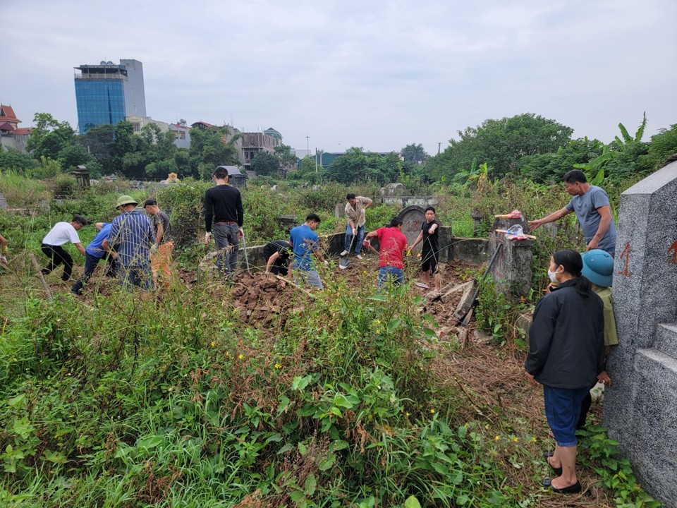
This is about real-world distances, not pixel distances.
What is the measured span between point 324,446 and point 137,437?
4.11 ft

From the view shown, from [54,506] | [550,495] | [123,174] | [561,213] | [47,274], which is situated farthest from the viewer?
[123,174]

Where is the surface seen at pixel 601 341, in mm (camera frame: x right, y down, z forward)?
(1753, 581, 2656)

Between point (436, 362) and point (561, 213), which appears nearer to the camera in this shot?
point (436, 362)

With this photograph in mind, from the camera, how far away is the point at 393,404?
2.52 metres

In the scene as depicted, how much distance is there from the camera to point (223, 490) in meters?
2.26

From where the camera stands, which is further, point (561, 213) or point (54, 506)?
point (561, 213)

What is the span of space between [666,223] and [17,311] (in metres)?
5.26

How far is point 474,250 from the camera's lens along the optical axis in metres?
8.50

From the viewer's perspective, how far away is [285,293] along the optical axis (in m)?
4.31

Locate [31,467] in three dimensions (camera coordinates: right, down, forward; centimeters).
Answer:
(-182, 126, 236)

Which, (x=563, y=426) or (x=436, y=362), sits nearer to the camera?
(x=563, y=426)

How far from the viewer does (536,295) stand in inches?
196

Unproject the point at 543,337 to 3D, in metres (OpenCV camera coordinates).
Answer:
(1.32, 0.54, 2.57)

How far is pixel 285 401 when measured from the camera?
249cm

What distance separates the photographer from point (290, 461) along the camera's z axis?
2.43 metres

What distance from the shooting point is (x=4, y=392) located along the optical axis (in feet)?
9.42

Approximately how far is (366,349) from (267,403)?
2.53ft

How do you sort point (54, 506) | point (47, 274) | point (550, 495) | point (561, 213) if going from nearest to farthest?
1. point (54, 506)
2. point (550, 495)
3. point (561, 213)
4. point (47, 274)

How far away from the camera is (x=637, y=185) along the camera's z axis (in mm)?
2756

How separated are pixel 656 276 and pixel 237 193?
16.4 feet

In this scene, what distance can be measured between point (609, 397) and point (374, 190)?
1430cm

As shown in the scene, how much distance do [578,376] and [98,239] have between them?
582 cm
